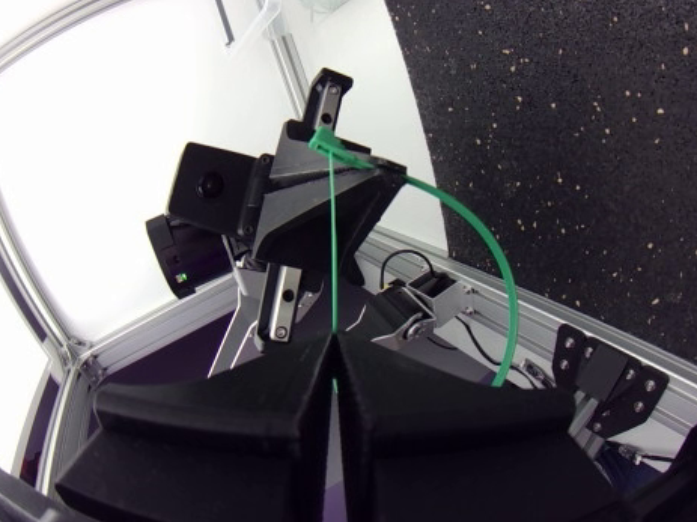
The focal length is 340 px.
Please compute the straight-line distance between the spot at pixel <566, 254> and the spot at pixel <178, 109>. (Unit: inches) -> About 28.6 inches.
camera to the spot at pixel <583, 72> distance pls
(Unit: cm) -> About 20.8 centimeters.
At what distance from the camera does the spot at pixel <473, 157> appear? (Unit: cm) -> About 38.5 centimeters.
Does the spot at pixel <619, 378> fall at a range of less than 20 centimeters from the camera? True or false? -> False.
